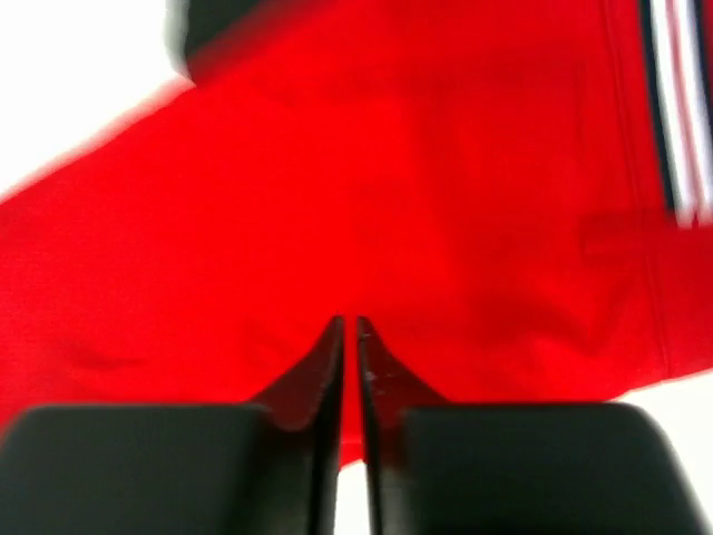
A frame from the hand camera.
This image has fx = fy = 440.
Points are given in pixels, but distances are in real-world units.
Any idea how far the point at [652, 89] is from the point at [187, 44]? Somewhere around 9 in.
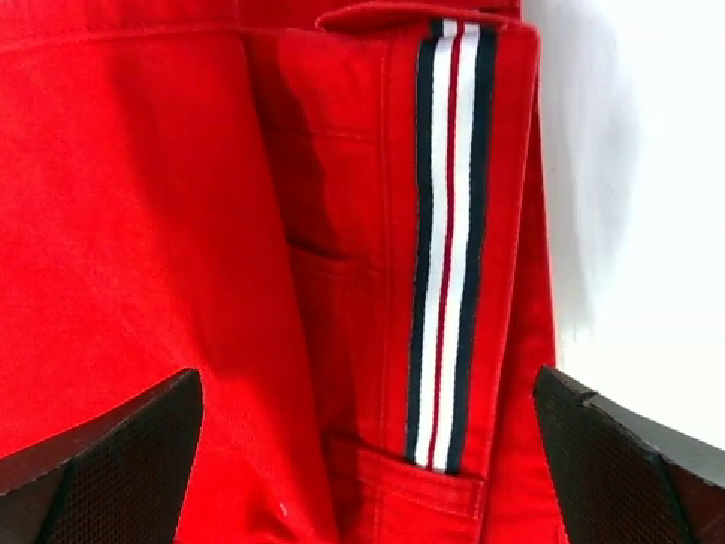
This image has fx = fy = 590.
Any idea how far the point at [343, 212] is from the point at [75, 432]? Somewhere around 4 in.
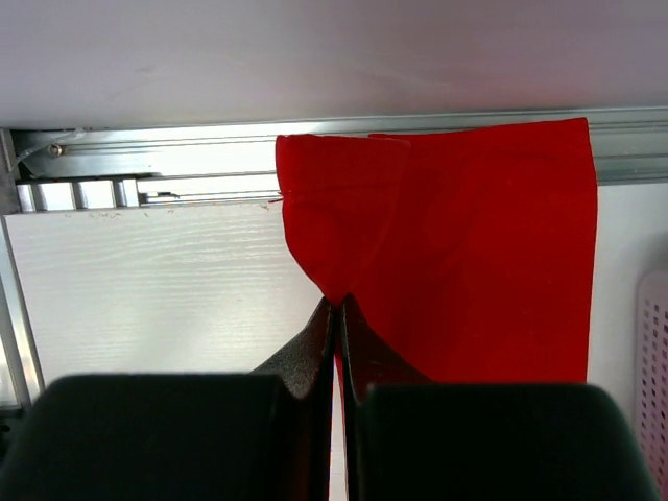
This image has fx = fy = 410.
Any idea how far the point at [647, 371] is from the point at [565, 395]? Somewhere around 15 in.
